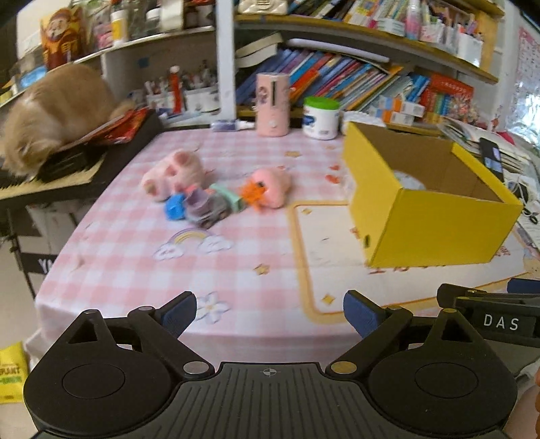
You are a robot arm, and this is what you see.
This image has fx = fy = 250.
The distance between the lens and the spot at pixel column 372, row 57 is 59 cm.
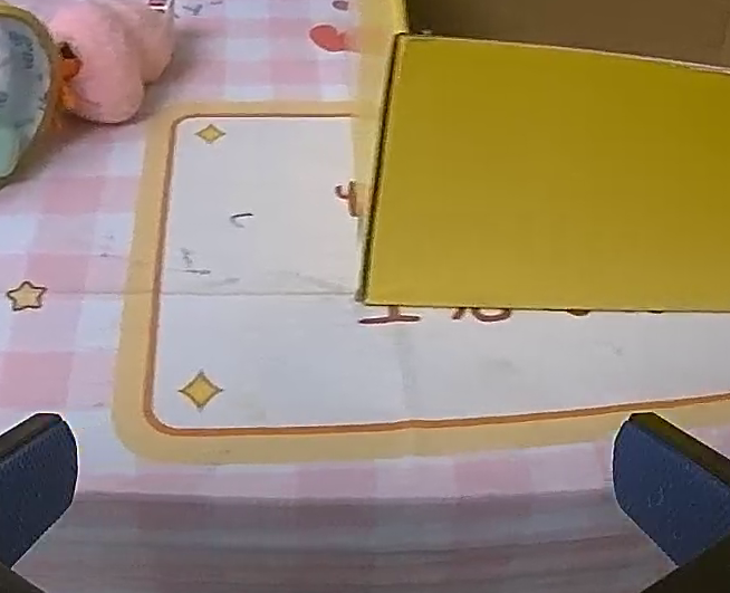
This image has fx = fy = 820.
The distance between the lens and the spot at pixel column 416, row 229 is 30 cm.
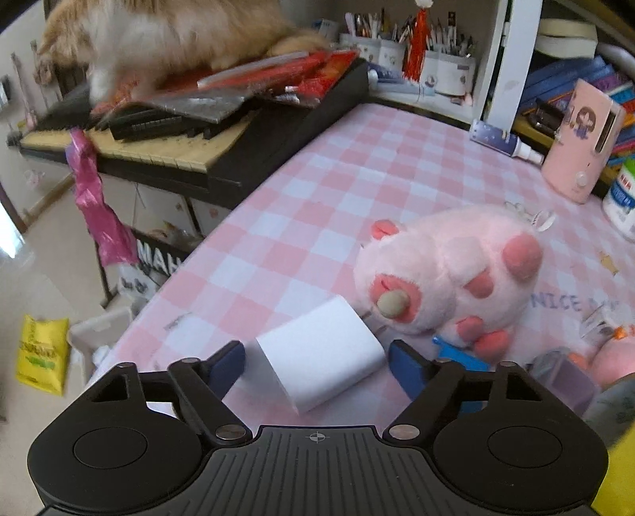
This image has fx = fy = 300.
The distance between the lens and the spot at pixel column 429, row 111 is 42 cm.
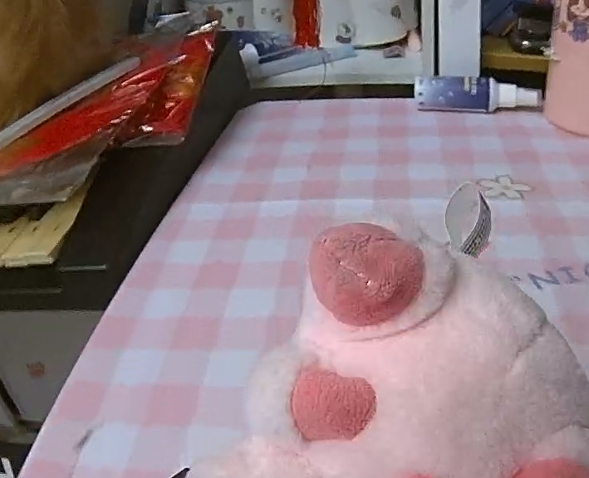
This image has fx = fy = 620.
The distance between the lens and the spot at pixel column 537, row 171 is 46 cm.
